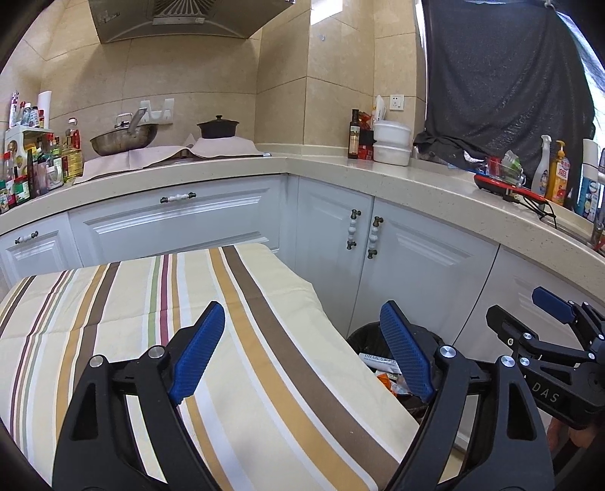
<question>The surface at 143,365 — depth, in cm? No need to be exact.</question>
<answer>About 6cm from the camera.</answer>
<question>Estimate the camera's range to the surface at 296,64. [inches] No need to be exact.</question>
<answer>It's 33in away.</answer>
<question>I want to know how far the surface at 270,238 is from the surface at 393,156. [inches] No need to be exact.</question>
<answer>roughly 25in</answer>
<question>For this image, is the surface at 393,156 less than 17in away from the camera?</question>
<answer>Nope.</answer>
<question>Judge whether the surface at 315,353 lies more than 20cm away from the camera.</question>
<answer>Yep.</answer>
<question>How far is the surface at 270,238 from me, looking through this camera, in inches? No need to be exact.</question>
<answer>The depth is 37in.</answer>
